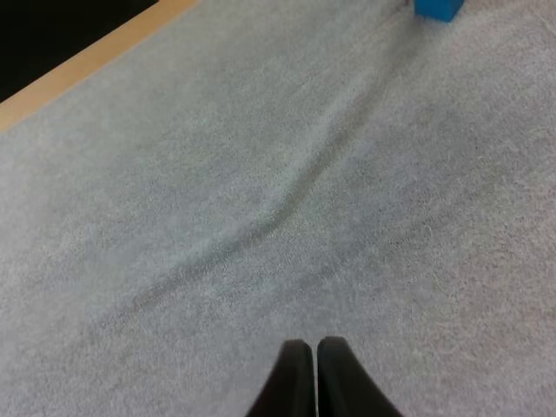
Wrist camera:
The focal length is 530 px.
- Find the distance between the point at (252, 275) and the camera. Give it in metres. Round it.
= 0.45
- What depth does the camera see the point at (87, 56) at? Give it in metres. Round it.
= 0.63
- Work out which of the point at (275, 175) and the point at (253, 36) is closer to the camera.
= point at (275, 175)
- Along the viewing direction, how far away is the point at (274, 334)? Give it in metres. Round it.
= 0.42
